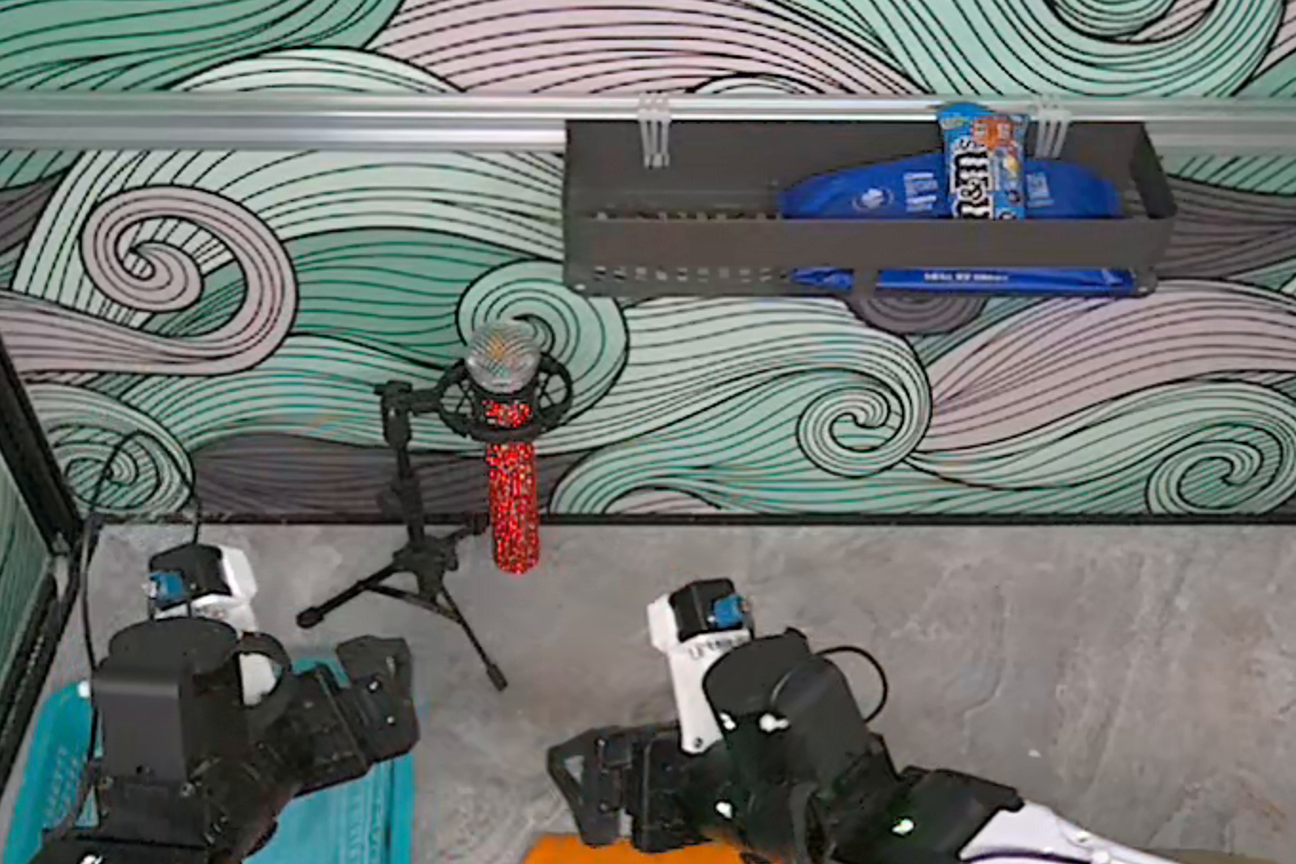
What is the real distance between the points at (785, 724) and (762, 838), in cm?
8.8
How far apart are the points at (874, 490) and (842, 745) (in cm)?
62.3
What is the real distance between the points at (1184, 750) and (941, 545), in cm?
27.4
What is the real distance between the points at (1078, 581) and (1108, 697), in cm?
12.5
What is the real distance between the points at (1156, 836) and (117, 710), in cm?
74.9
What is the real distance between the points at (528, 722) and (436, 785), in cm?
8.9
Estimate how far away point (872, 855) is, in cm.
63.4
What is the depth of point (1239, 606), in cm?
118.0
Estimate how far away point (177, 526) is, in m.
1.27
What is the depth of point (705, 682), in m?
0.68
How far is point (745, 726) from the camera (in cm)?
65.2
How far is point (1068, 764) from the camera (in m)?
1.07
